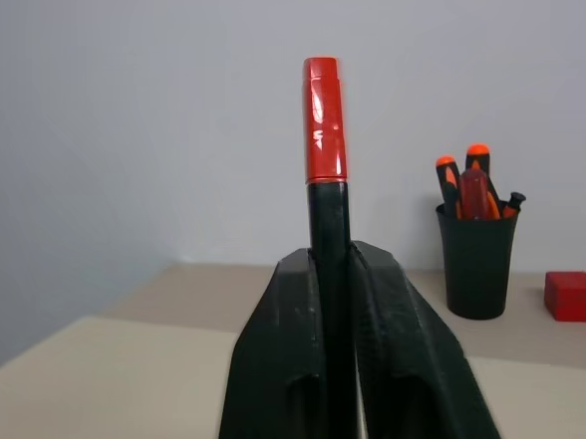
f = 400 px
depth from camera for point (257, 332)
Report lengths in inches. 2.6 in.
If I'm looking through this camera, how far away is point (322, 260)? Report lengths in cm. 9.4 cm.
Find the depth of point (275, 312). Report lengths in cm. 7.0 cm.
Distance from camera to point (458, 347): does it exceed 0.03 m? Yes.
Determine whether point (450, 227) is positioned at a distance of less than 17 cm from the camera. No.
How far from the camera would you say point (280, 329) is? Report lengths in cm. 6.5 cm.
